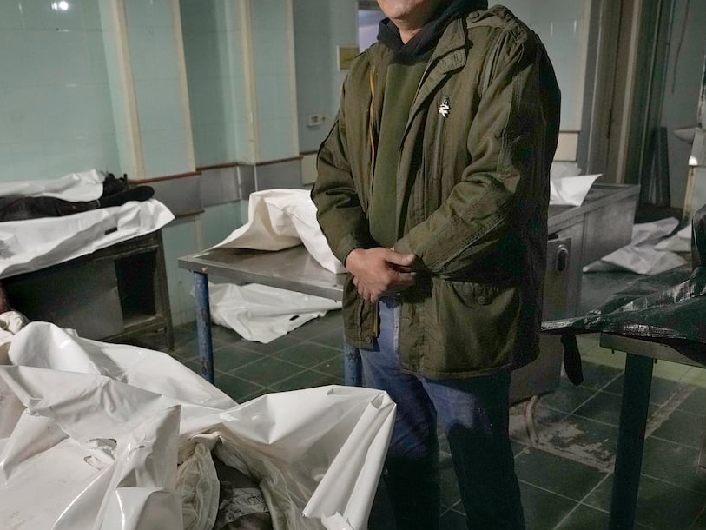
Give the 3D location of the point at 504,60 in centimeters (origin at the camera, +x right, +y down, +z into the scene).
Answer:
(30, -40, 137)

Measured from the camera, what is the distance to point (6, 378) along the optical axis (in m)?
1.39

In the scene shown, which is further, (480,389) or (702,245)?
(702,245)

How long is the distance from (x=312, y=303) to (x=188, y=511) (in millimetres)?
3282

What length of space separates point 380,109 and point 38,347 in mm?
995

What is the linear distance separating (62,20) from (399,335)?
10.2 ft

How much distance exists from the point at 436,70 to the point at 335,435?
786 millimetres

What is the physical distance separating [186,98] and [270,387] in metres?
1.88

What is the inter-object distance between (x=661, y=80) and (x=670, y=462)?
17.1 ft

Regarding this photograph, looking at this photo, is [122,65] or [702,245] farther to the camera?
[122,65]

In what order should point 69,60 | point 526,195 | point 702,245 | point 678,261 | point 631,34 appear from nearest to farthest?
point 526,195, point 702,245, point 69,60, point 678,261, point 631,34

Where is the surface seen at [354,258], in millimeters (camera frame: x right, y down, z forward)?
(2, -12, 1526)

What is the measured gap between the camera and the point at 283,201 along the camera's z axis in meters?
2.60

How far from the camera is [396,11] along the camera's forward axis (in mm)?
1499

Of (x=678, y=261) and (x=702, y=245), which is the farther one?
(x=678, y=261)

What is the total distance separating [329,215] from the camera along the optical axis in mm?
1699

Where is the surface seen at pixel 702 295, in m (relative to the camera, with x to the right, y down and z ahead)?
(0.85, 0.08, 1.67)

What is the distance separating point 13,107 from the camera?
3.53m

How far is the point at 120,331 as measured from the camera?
12.0 ft

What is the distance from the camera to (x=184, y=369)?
1.68 m

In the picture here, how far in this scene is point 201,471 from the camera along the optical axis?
4.11 feet

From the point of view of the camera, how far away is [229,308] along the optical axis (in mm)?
4270

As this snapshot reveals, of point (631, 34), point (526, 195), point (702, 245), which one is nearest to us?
point (526, 195)
